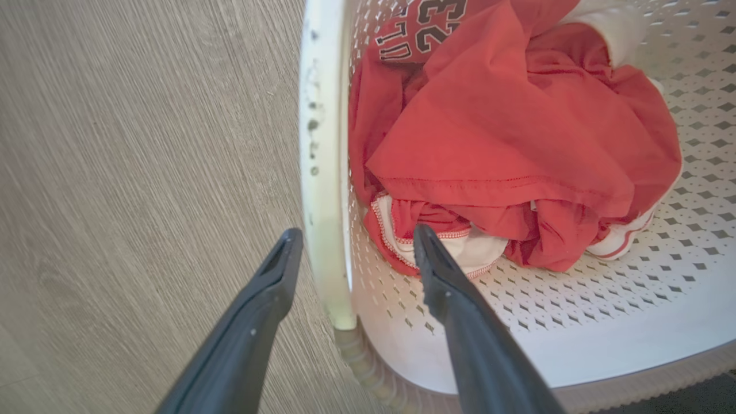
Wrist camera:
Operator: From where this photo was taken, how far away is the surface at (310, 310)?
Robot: roughly 0.264 m
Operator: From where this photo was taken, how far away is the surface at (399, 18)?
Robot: roughly 0.162 m
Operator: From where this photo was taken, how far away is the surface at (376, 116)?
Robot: roughly 0.183 m
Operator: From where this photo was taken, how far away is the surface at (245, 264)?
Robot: roughly 0.247 m
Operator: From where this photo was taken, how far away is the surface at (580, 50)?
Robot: roughly 0.188 m
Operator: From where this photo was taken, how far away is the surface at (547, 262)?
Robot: roughly 0.207 m
